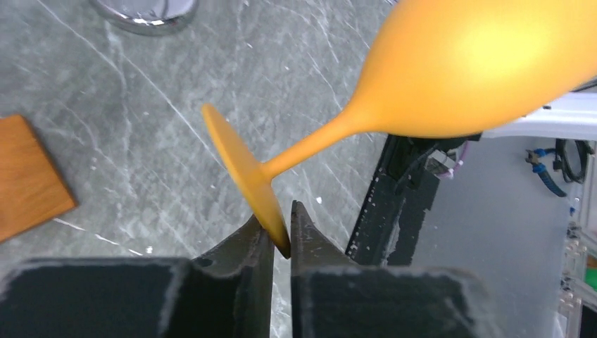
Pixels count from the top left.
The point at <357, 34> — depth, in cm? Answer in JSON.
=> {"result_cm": 55.9}
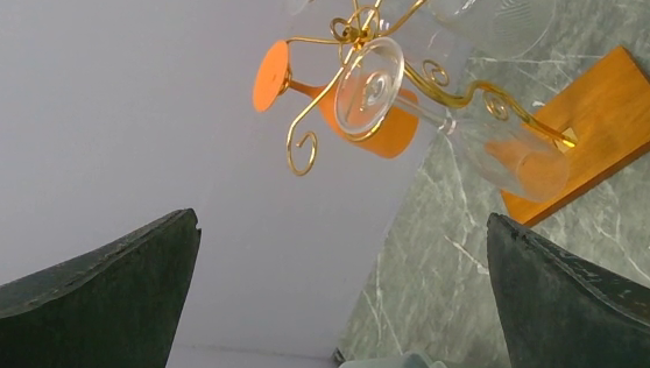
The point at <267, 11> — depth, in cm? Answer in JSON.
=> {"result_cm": 64.1}
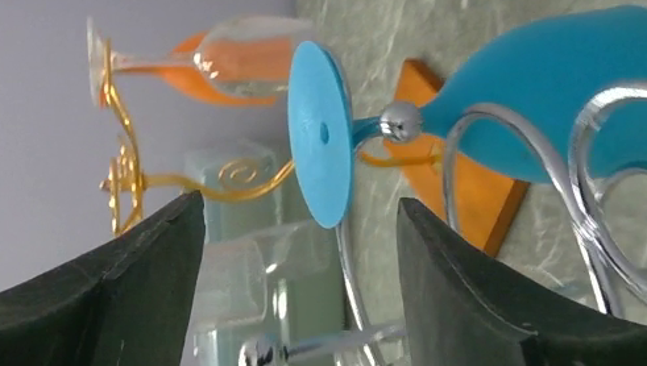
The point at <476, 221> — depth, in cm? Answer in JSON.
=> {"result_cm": 54.5}
